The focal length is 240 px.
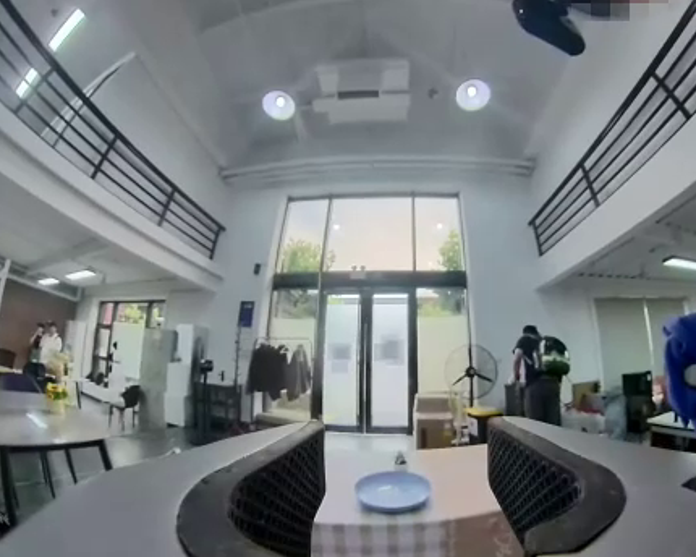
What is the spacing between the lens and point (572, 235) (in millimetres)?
2436

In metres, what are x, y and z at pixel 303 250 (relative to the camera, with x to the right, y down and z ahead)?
(-0.864, -0.549, 4.858)

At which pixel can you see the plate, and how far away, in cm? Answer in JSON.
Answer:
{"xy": [394, 491], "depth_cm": 62.4}

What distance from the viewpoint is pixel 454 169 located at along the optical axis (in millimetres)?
4308

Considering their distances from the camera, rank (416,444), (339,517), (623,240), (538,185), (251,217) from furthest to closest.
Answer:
(251,217), (538,185), (416,444), (623,240), (339,517)

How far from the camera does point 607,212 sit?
69.15 inches

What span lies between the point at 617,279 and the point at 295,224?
6.724 meters

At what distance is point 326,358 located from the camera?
4.089m

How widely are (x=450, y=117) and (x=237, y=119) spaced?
4440 millimetres

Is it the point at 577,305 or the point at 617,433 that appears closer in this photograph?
the point at 617,433

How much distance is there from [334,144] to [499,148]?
3489 mm

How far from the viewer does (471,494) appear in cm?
52.3

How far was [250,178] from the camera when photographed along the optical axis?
16.775ft

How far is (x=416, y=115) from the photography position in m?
4.347

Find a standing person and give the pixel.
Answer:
(536, 376)

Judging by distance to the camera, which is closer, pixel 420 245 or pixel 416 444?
pixel 416 444

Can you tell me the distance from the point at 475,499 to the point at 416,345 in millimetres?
3425

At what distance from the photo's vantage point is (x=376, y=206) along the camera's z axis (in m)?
4.939

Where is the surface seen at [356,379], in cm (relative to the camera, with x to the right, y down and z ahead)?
(10.3, 165.9, 385.6)
